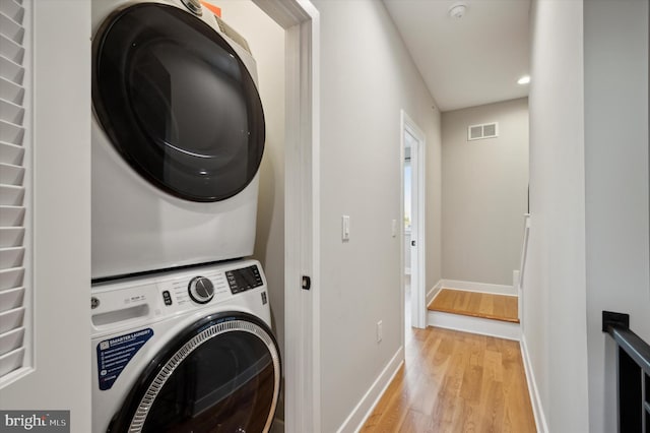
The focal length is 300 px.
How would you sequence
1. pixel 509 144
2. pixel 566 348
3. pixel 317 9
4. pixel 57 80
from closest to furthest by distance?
pixel 57 80 → pixel 566 348 → pixel 317 9 → pixel 509 144

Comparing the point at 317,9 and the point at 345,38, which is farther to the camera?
the point at 345,38

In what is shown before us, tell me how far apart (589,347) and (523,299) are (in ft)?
6.74

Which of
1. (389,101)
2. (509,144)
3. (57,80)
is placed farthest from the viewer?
(509,144)

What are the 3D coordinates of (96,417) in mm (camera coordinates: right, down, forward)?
(-513, 451, 667)

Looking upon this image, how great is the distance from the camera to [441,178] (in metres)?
4.24

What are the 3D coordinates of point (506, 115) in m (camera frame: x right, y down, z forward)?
(2.34, -1.30, 3.83)

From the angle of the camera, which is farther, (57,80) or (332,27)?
(332,27)

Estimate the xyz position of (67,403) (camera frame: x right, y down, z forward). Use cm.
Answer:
(-41, 30, 47)

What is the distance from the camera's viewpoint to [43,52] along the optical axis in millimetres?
444

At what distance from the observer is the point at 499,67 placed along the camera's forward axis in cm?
299

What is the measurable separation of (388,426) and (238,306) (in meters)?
1.32

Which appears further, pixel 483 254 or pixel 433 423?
pixel 483 254

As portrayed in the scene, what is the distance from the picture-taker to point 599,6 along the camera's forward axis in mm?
833

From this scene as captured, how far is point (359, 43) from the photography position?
175cm

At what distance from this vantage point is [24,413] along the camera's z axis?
1.36 ft

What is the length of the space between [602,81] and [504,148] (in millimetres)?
3443

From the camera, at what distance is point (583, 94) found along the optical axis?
857mm

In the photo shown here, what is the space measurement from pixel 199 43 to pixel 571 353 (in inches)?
64.1

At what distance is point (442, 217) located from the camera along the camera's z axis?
14.0 ft

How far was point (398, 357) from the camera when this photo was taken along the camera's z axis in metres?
2.38

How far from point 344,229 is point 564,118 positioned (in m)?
1.01

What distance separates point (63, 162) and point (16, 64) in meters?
0.14
